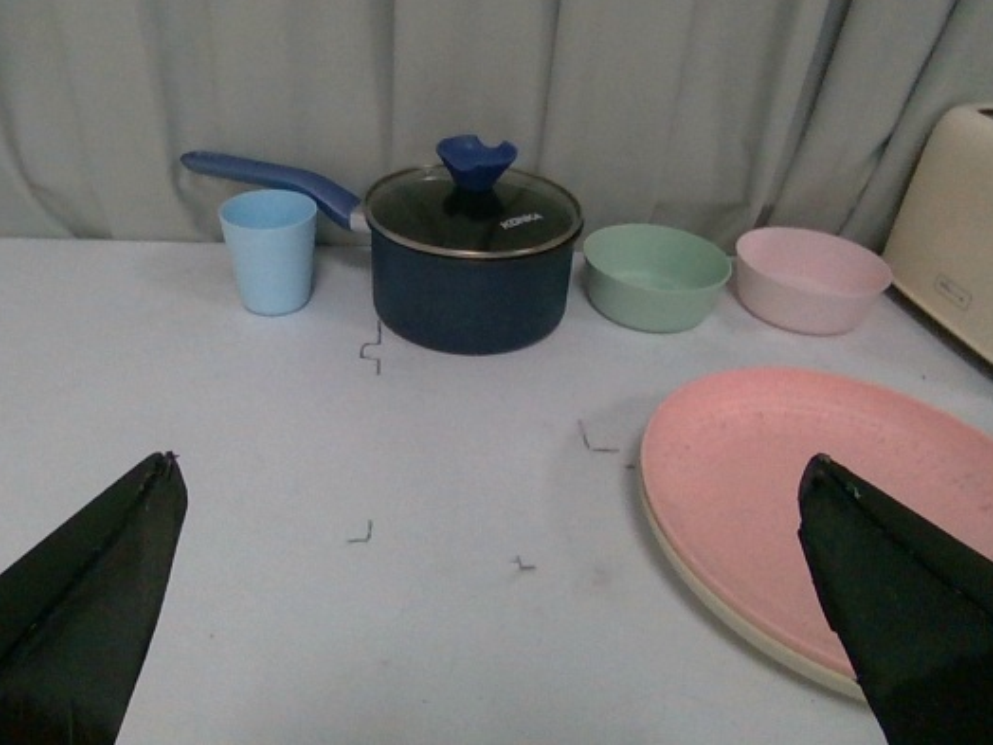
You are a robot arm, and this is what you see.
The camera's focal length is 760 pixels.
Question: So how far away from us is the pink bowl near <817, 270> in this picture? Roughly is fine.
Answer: 66 cm

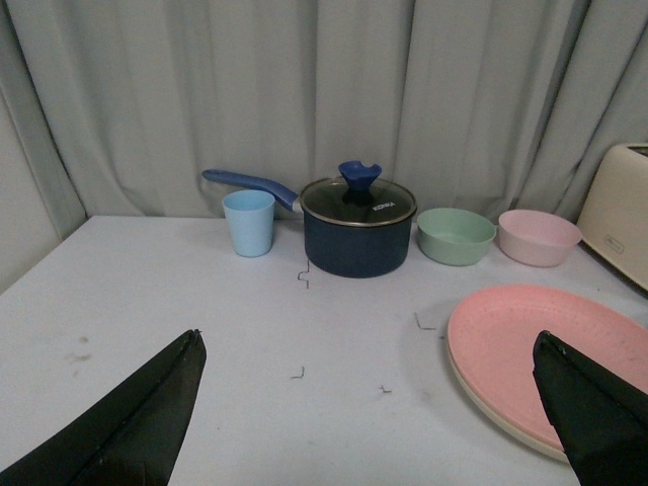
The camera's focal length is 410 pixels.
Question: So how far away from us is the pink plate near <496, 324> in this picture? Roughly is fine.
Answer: 47 cm

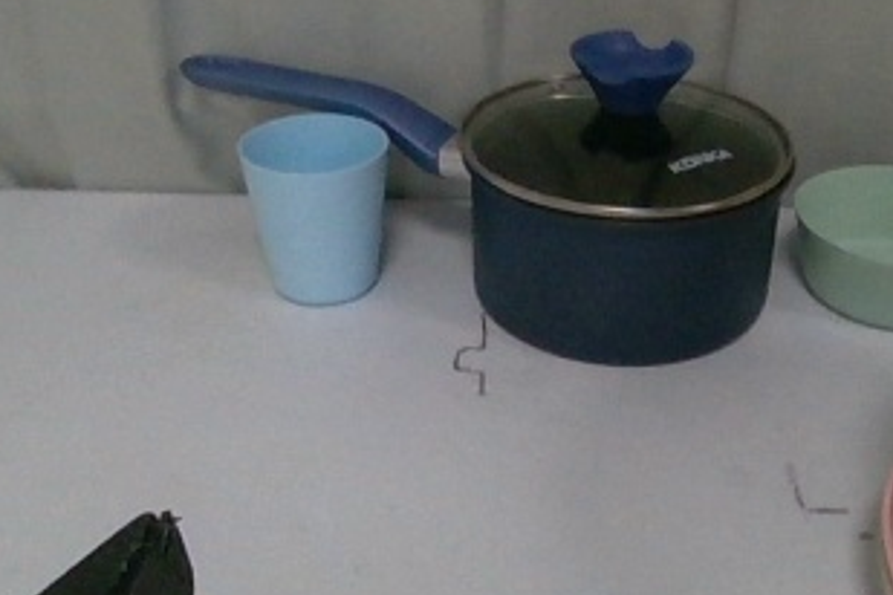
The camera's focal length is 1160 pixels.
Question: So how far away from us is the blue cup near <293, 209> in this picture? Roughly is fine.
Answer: 57 cm

